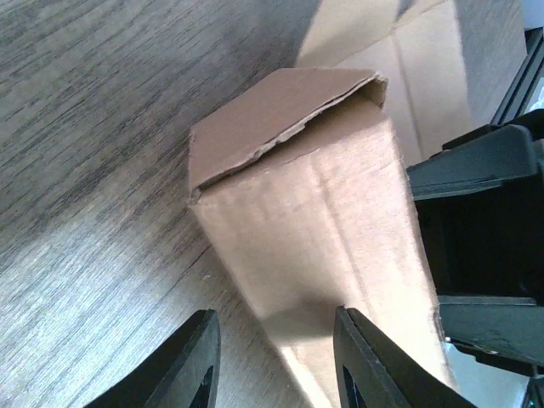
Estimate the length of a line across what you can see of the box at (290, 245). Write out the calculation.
True size ≈ 5.7 cm
Edges: (223, 261), (415, 216)
Size in the image = √((415 - 223)² + (261 - 216)²) = 197 px
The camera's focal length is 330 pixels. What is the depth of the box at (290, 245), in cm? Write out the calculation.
Distance = focal length · true size / size in the image = 330 · 5.7 / 197 = 9.5 cm
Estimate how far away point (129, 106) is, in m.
0.140
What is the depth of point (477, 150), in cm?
11.5
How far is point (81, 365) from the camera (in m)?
0.137
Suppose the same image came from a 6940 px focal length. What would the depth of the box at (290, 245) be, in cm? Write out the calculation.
Distance = focal length · true size / size in the image = 6940 · 5.7 / 197 = 200.8 cm
